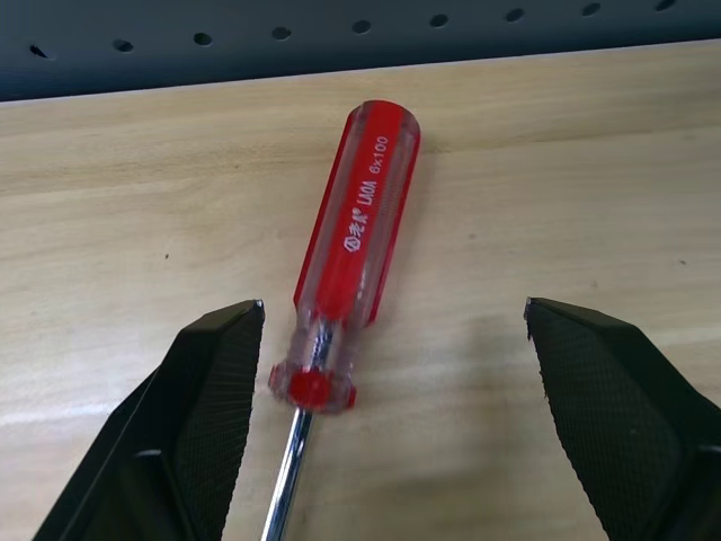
Based on this photo, what's the distance between point (326, 346) and the slim red-handled screwdriver at (354, 238), in centimeters?
2.9 cm
Estimate depth: the slim red-handled screwdriver at (354, 238). Use centimeters.
11.8 cm
Q: distance between point (482, 29) and point (296, 319), in centimeters?
10.9 cm
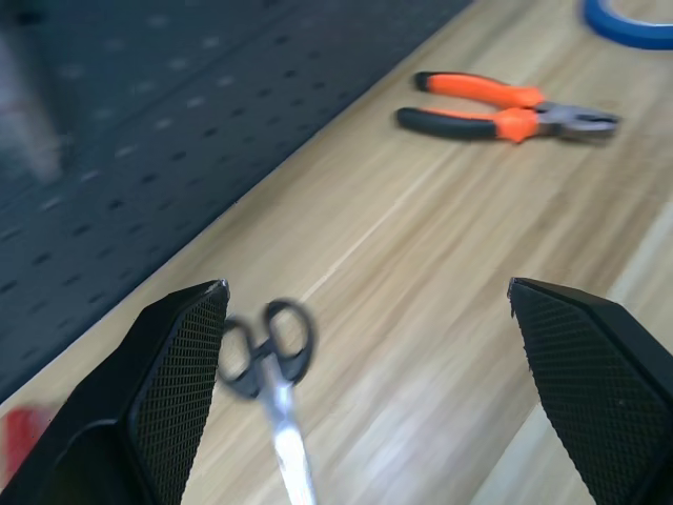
Based on this photo, what's the distance between the scissors at (267, 363) and point (604, 145), in centimeters?
27.5 cm
Estimate depth: the scissors at (267, 363). Use centimeters.
23.9 cm
Q: distance between point (96, 349) and point (645, 317), in centimeters?
32.5 cm
